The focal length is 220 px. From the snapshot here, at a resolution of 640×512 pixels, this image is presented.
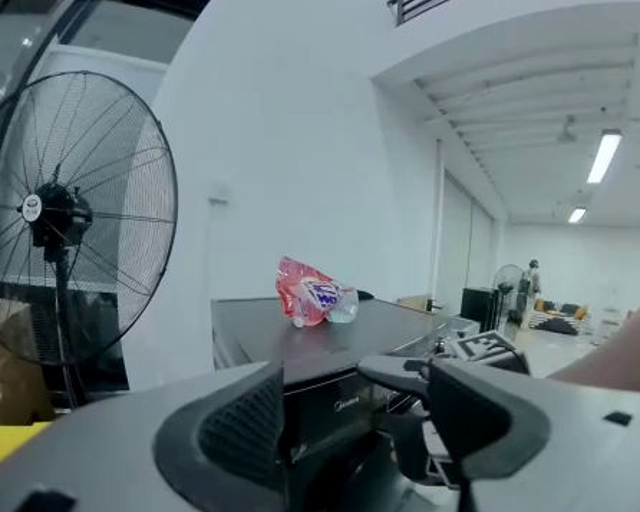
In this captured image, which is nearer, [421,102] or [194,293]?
[194,293]

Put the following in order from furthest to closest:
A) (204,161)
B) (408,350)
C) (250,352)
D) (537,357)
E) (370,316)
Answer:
(537,357) → (204,161) → (370,316) → (408,350) → (250,352)

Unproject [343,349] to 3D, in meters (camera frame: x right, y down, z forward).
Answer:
(0.042, 0.179, 0.393)

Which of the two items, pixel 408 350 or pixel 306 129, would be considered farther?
pixel 306 129

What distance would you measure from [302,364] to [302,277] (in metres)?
0.291

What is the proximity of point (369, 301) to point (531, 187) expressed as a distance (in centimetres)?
402.6

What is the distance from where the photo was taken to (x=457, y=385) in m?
0.060

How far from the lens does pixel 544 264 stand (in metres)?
3.065

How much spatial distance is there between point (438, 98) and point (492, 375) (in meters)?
2.570

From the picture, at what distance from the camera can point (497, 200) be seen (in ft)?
10.733

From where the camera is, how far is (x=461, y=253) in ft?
9.164

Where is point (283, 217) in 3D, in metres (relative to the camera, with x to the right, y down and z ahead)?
(-0.191, -0.200, 1.116)

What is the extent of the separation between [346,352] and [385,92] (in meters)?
1.989

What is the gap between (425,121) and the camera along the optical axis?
5.923 ft

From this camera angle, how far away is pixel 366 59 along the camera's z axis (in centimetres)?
135.9

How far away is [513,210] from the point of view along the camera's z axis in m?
3.545

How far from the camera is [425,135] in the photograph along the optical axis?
191.6 cm

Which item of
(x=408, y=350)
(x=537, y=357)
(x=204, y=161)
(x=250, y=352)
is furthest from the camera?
(x=537, y=357)

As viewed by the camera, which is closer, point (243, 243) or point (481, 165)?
point (243, 243)

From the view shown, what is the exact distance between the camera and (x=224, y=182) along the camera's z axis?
93.5 centimetres

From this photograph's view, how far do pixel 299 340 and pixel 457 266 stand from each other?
304.4 cm

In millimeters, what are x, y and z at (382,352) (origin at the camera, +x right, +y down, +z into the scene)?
(115, 186, 381)

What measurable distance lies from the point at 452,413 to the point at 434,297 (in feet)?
7.643
